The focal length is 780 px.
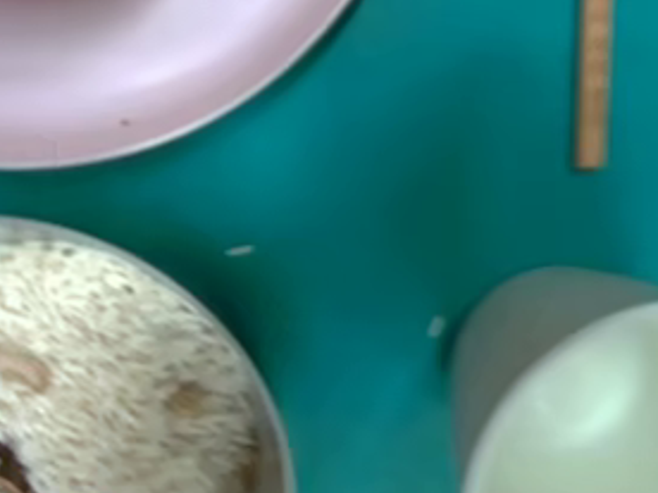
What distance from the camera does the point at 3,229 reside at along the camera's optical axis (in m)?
0.168

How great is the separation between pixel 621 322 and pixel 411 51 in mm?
102

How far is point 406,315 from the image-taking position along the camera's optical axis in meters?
0.208

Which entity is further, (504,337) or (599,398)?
(599,398)

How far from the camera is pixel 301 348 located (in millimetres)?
210

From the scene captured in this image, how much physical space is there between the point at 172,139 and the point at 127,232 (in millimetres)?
34

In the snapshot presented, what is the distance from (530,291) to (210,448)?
9.3cm

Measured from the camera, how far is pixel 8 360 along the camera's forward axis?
0.196m

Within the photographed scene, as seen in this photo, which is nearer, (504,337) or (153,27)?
(504,337)

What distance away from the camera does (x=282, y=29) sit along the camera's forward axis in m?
0.181

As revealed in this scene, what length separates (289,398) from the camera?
0.212 metres

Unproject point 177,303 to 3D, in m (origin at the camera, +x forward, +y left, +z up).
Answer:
(0.205, 0.037, -0.015)

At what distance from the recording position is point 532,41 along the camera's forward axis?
7.71 inches

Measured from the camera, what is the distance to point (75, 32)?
0.623ft

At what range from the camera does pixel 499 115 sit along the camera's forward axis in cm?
19.9

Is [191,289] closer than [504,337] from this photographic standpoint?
No

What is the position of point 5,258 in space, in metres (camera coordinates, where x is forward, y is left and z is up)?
(0.193, 0.074, -0.003)

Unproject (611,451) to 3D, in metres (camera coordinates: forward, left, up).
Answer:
(0.192, -0.074, -0.053)

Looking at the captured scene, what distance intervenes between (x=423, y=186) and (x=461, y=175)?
0.035 feet

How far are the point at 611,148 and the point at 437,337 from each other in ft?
0.227

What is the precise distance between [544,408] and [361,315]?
56 mm
